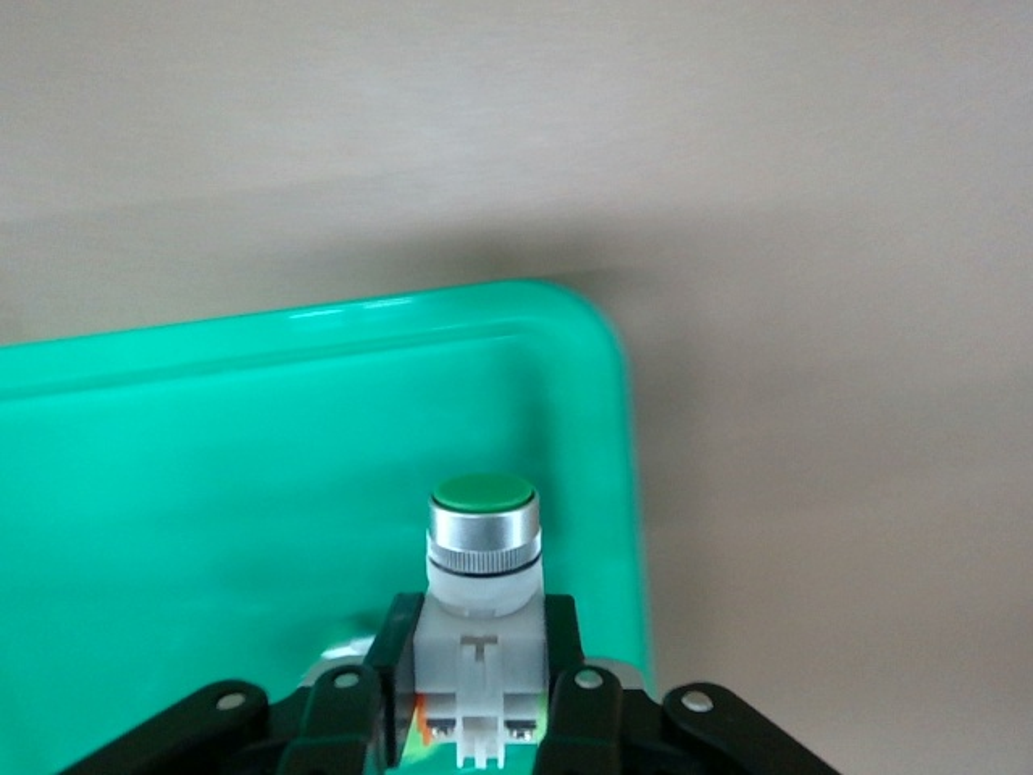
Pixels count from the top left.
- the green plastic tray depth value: 26.3 centimeters
